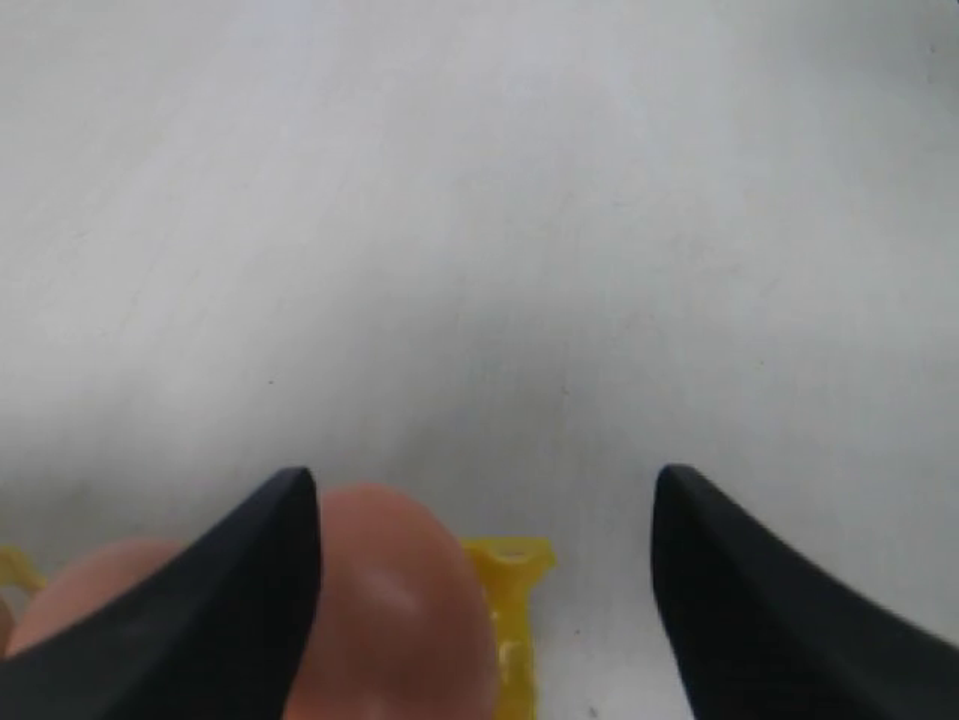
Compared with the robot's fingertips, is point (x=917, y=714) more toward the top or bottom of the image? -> Bottom
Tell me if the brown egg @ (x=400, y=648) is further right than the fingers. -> No
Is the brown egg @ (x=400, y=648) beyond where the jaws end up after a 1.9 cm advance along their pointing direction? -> No
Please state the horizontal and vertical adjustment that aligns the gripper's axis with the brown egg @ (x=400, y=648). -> Left 1.6 cm, down 3.3 cm
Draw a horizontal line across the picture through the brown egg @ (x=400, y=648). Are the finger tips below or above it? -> Above
